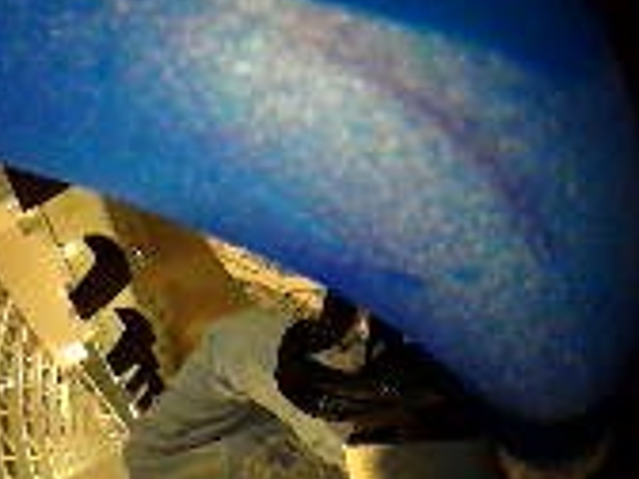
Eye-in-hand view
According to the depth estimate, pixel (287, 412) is 32.7 centimetres from the camera.
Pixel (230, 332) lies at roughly 39.4 centimetres from the camera.
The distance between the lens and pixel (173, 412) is 38.3 centimetres.
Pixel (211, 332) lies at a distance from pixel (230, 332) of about 4.4 centimetres.
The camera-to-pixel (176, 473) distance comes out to 36.9 centimetres.
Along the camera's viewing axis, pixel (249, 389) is 35.4 centimetres out.
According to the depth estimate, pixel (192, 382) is 38.9 centimetres from the camera.
